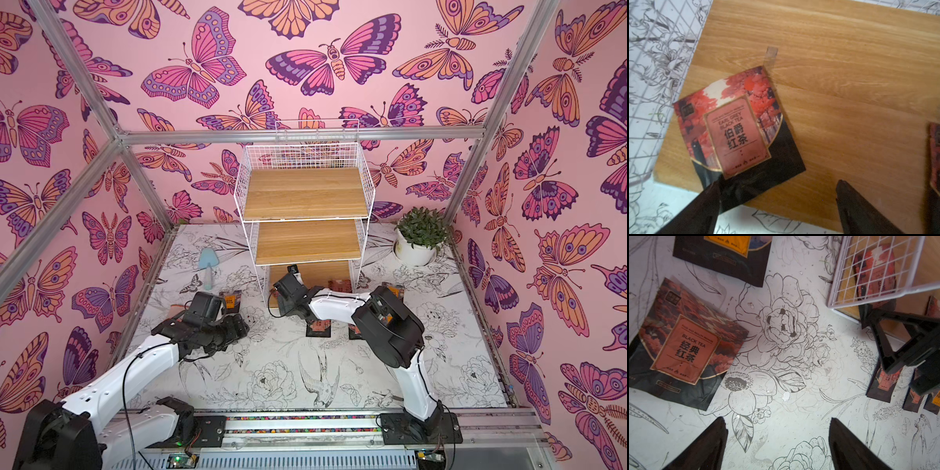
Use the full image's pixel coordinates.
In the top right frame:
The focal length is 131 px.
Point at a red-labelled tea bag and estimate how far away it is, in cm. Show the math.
Position in the image: (736, 133)
Edge pixels: (722, 105), (748, 168)
Size in the image = √((748 - 722)² + (168 - 105)²) = 68 px
Actual size ≈ 5.0 cm
Depth = focal length × actual size / size in the image = 131 × 5.0 / 68 = 9.6 cm
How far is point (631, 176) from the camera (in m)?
0.115
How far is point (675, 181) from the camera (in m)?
0.103
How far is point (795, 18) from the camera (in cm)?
12.8
